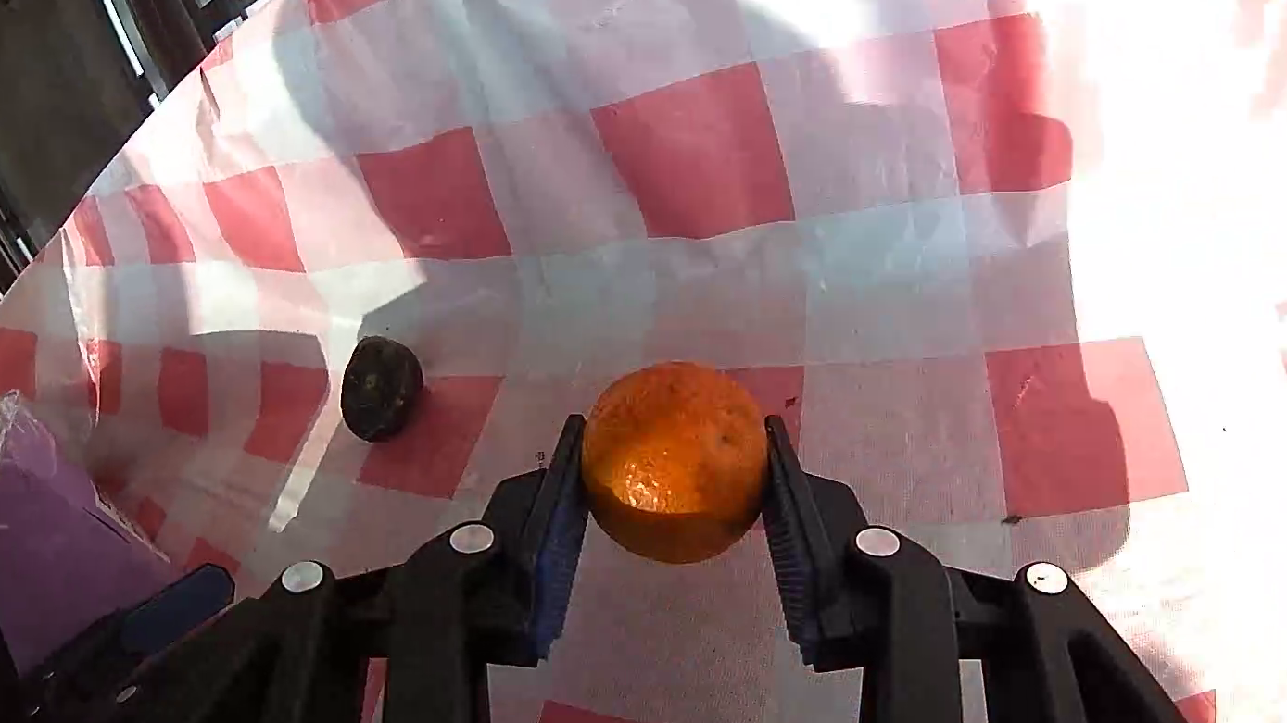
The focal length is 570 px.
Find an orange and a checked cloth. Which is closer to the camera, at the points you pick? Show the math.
Orange: at (674, 461), depth ≈ 9.8 cm
Checked cloth: at (857, 253), depth ≈ 19.7 cm
Comparison: 9.8 < 19.7
Closer to the camera: orange
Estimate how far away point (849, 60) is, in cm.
17.3
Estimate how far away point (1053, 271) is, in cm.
16.4
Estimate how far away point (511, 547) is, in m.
0.079
